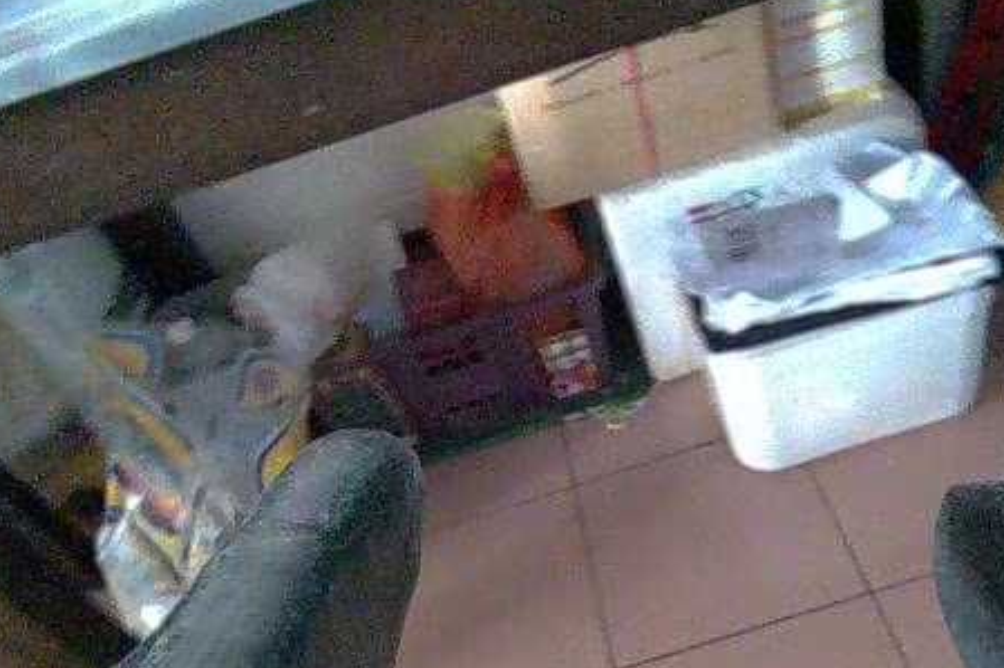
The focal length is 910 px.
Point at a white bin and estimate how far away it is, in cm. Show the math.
Pixel: (810, 394)
Endpoints: (720, 416), (983, 352)
Apparent span = sqrt((983 - 720)**2 + (416 - 352)**2) = 271 px
Actual span ~ 30.4 cm
Distance from the camera = focal length * actual span / apparent span = 910 * 30.4 / 271 = 102.1 cm
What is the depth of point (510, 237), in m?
1.108
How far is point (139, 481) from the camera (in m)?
1.078
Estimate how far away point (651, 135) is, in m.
1.038
